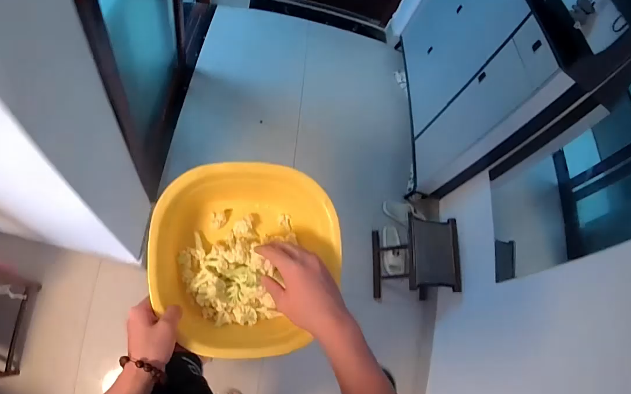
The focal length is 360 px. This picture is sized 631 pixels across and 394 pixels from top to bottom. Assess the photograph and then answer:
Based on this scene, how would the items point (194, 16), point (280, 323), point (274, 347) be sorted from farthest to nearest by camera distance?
point (194, 16) → point (280, 323) → point (274, 347)

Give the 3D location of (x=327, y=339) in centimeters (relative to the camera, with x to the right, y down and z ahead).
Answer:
(2.1, 17.4, 42.2)

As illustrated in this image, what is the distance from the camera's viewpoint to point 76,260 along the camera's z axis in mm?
1369

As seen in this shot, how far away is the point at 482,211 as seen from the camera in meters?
1.432

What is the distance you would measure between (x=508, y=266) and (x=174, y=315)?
1.517m

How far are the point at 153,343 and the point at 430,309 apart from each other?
1.478 meters

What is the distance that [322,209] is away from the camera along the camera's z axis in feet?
1.758

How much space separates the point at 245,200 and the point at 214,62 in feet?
5.119

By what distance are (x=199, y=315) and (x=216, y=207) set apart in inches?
6.99

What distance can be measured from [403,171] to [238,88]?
977 mm

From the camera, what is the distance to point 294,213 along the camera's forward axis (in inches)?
23.67

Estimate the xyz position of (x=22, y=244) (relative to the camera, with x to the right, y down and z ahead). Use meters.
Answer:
(-1.468, 0.213, 1.358)

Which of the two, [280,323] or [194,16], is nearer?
[280,323]

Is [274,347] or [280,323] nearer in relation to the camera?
[274,347]

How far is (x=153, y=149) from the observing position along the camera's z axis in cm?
151.3

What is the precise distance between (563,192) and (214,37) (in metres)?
2.572

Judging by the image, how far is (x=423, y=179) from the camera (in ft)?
5.748

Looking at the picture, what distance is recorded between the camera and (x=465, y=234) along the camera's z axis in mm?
1476

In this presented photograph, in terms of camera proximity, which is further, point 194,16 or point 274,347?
point 194,16

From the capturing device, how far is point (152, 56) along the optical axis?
4.343 ft

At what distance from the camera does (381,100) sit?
2025mm

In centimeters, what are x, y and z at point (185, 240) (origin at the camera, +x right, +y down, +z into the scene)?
(-20.2, 6.7, 53.0)

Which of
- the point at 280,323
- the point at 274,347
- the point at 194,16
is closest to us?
the point at 274,347
